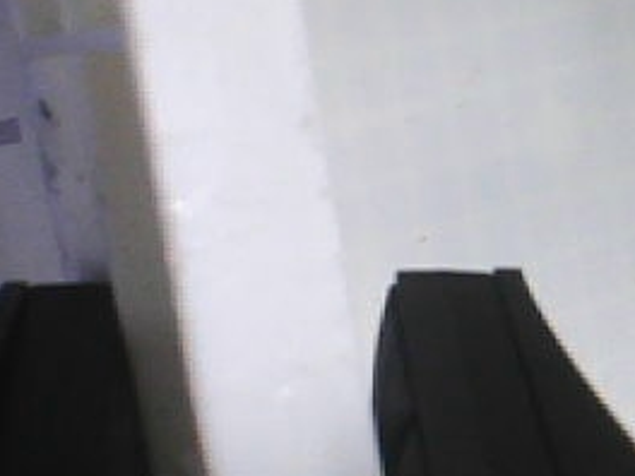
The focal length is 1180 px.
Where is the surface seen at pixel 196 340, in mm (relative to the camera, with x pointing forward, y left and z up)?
(99, 10, -8)

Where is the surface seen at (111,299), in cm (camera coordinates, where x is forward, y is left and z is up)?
(11.0, 1.9, -0.6)

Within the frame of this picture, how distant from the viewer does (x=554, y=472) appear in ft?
0.283

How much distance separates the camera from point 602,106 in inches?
14.87

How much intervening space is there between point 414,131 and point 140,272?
0.253 metres

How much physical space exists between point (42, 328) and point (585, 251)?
29.1 cm

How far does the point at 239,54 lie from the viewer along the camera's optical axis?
10.2 cm

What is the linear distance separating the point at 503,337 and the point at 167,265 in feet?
0.093

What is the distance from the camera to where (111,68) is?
0.343ft

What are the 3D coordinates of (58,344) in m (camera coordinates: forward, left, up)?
(0.103, 0.022, -0.009)

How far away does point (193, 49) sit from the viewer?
0.100 m

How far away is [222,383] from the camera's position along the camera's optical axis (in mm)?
100

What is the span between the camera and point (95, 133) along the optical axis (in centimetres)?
11.2

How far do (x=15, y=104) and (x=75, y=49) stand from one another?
0.047 m

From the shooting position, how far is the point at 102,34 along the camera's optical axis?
0.106 meters

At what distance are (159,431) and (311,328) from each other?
0.054 ft

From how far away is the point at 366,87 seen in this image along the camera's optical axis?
34.5 cm

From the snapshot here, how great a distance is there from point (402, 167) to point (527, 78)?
0.170 ft
